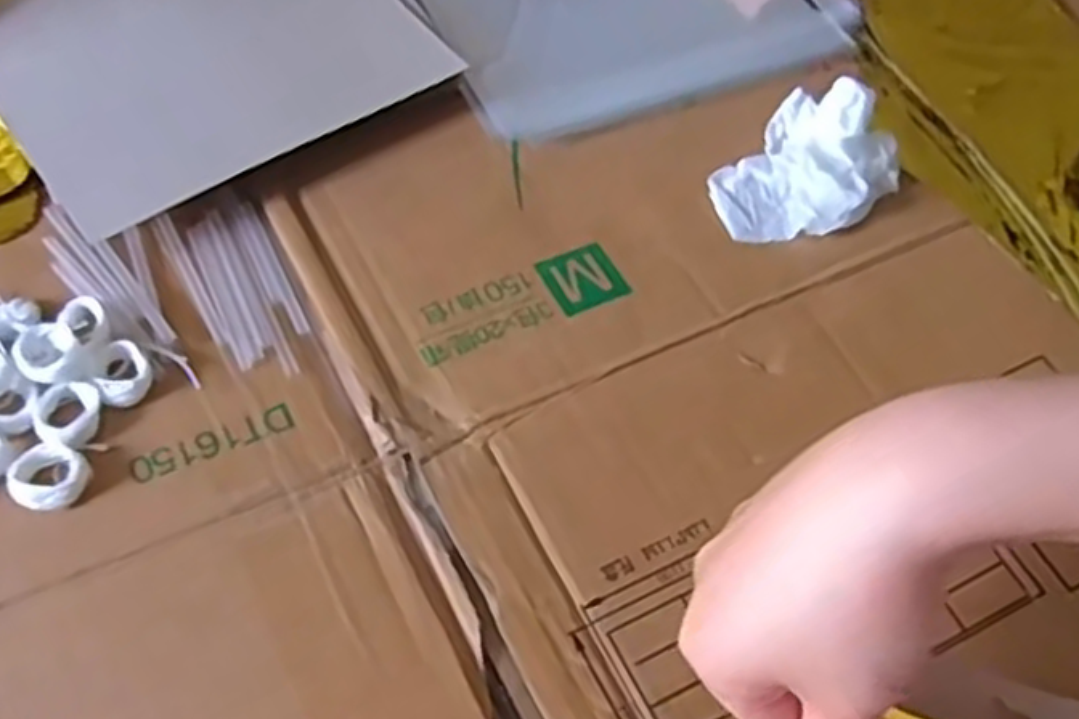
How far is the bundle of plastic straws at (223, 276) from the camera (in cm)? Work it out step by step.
Edges: (207, 211), (289, 373)
Actual size ≈ 7.8 cm
Apparent size = √((289 − 207)² + (373 − 211)²) = 182 px
Focal length ≈ 1040 px
Distance = focal length × actual size ÷ apparent size = 1040 × 7.8 ÷ 182 = 44.6 cm
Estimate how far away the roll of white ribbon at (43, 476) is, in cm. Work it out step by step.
Edges: (5, 475), (92, 475)
Actual size ≈ 3.2 cm
Apparent size = 92 − 5 = 87 px
Distance = focal length × actual size ÷ apparent size = 1040 × 3.2 ÷ 87 = 38.3 cm
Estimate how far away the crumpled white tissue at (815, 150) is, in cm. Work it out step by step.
Edges: (716, 212), (890, 134)
Actual size ≈ 8.8 cm
Apparent size = √((890 − 716)² + (212 − 134)²) = 191 px
Distance = focal length × actual size ÷ apparent size = 1040 × 8.8 ÷ 191 = 47.9 cm
